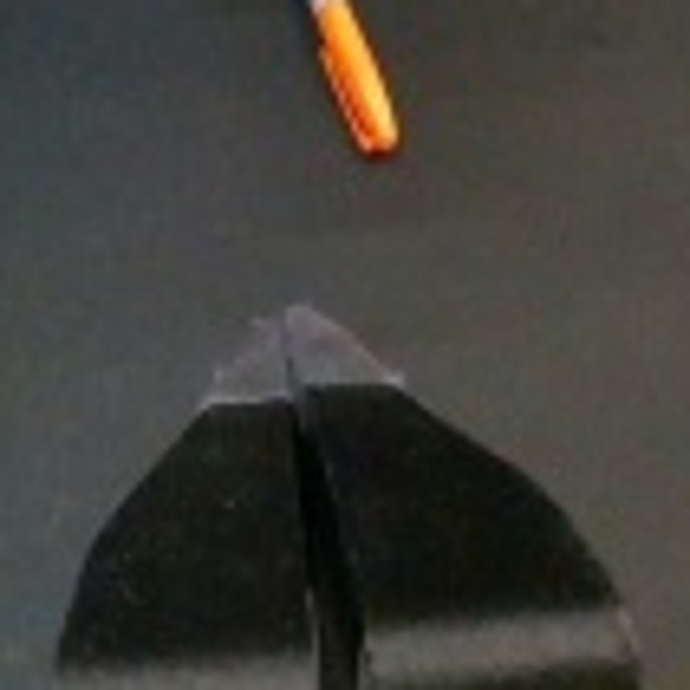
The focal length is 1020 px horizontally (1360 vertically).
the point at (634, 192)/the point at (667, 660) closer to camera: the point at (667, 660)
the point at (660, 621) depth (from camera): 30.8 cm
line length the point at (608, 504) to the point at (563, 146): 10.3 cm
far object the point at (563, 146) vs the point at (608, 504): the point at (563, 146)
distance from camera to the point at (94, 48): 36.4 cm
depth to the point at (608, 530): 31.7 cm
